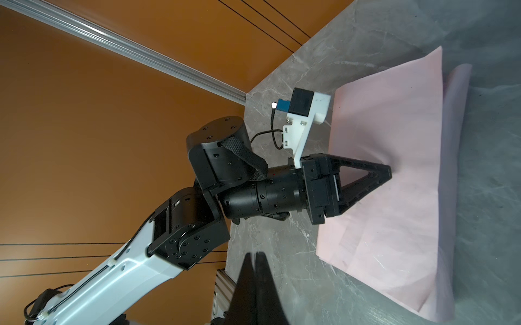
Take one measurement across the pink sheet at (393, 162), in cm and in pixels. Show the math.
Real size: about 26.5 cm
Endpoints: (384, 294), (400, 65)
Size in the image = sqrt((400 - 384)^2 + (294 - 65)^2) = 230 px
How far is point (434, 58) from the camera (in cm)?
21.2
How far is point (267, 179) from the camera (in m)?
0.23
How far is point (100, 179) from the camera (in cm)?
60.1
